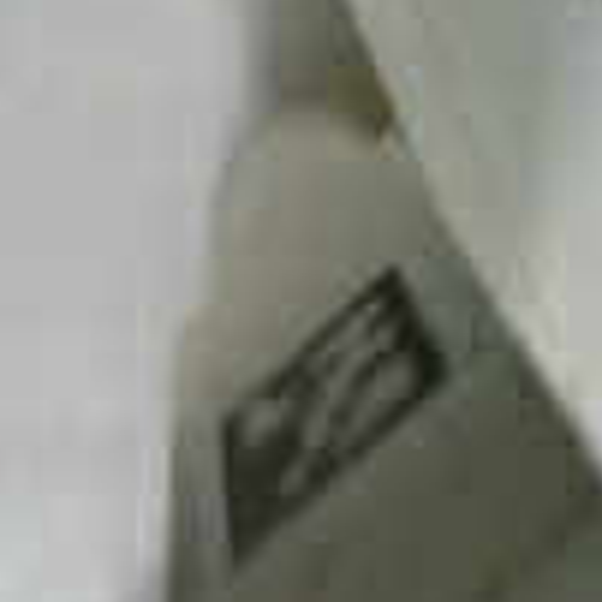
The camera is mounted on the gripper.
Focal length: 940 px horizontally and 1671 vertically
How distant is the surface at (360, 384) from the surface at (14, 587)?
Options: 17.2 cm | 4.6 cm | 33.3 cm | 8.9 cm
8.9 cm
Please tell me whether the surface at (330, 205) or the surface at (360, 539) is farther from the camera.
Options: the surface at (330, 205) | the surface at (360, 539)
the surface at (330, 205)
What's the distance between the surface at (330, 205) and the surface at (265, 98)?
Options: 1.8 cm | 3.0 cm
3.0 cm
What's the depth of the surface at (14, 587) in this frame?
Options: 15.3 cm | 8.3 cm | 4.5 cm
15.3 cm
